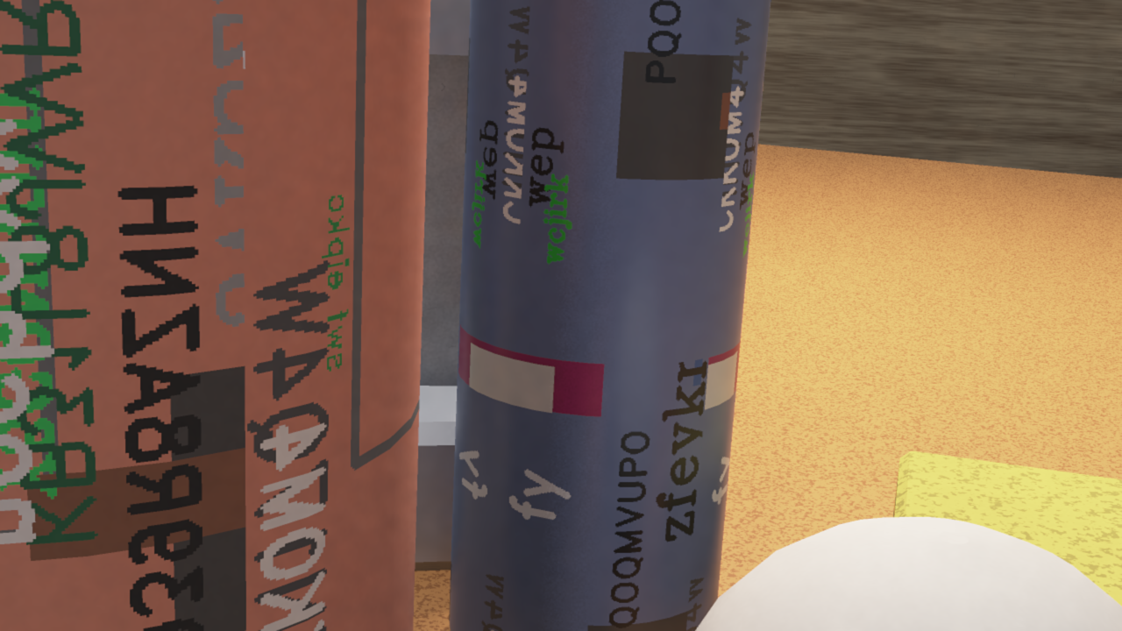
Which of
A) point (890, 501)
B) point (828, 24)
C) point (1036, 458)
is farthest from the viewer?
point (828, 24)

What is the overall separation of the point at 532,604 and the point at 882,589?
3.89 inches

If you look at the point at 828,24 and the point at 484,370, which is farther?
the point at 828,24

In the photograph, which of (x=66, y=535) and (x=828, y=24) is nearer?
(x=66, y=535)

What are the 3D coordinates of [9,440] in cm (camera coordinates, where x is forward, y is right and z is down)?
(11.6, -4.9, 1.1)

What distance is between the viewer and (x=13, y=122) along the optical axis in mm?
110

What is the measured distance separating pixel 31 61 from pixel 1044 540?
20.3cm

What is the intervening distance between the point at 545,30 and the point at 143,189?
10.6cm

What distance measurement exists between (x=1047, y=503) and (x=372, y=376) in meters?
0.174

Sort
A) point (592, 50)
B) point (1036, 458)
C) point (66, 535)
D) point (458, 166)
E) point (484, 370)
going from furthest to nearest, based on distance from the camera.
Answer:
point (1036, 458)
point (458, 166)
point (484, 370)
point (592, 50)
point (66, 535)

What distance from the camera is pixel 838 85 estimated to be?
2550 millimetres

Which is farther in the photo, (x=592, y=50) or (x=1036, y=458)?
(x=1036, y=458)

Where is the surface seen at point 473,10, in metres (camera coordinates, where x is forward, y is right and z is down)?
(0.224, -0.015, -0.053)

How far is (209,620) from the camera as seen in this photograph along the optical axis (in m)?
0.129

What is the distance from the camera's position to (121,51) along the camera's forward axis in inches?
4.40

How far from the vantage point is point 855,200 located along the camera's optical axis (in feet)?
2.966

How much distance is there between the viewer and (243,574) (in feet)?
0.427

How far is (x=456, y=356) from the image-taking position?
0.305 m

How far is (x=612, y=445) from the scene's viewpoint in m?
0.223

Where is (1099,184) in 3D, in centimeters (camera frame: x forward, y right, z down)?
(107.1, 44.6, -10.8)

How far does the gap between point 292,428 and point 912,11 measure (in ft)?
8.425

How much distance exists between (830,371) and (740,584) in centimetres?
31.6

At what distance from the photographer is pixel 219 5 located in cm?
11.6
